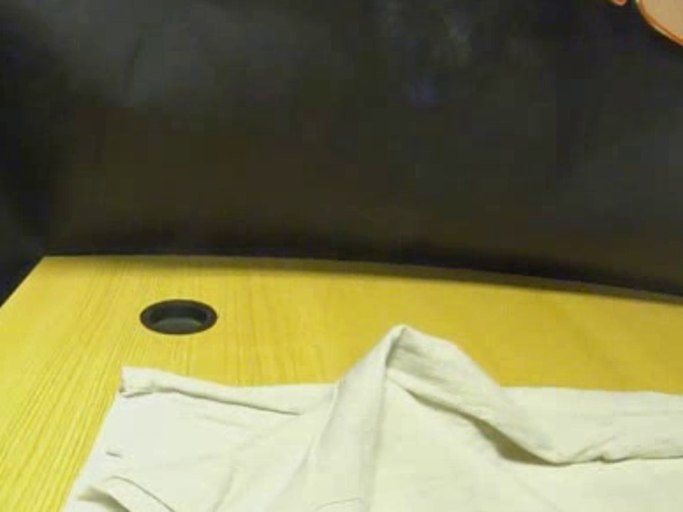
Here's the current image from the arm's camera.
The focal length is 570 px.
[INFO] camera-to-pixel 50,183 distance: 16in
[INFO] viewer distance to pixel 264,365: 13in
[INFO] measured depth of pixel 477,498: 9in
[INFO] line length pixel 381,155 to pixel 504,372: 8in
